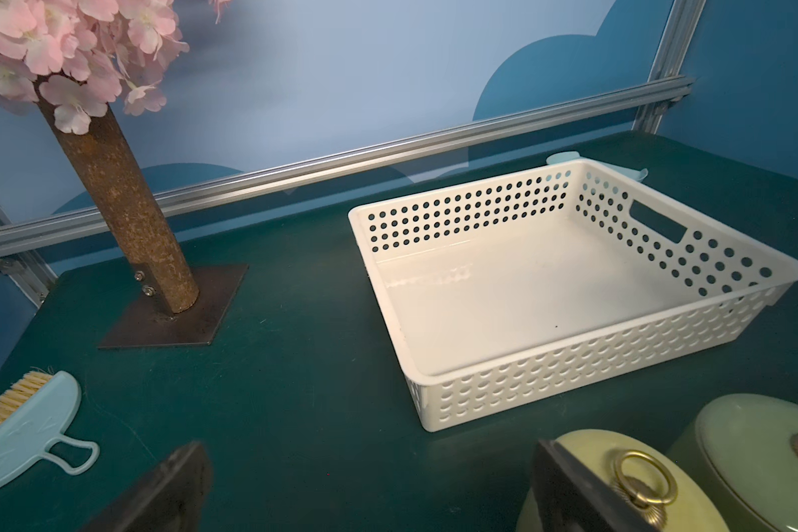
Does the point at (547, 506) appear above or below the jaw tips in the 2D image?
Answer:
Below
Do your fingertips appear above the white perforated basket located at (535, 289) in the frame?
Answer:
No
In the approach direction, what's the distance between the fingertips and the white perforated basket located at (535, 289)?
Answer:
0.261 meters
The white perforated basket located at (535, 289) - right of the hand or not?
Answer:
Yes
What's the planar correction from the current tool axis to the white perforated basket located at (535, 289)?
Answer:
0.186 meters to the right, then 0.113 meters down
